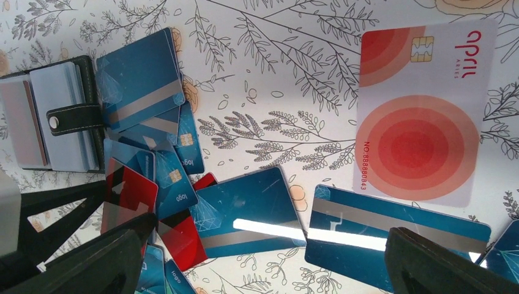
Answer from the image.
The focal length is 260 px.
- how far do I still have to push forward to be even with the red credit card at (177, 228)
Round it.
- 0.09 m
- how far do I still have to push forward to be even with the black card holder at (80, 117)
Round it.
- 0.13 m
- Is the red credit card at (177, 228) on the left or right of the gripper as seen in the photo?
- Left
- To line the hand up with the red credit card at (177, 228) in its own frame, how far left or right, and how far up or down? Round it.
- Left 0.07 m and down 0.08 m
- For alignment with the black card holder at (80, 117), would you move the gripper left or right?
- Left
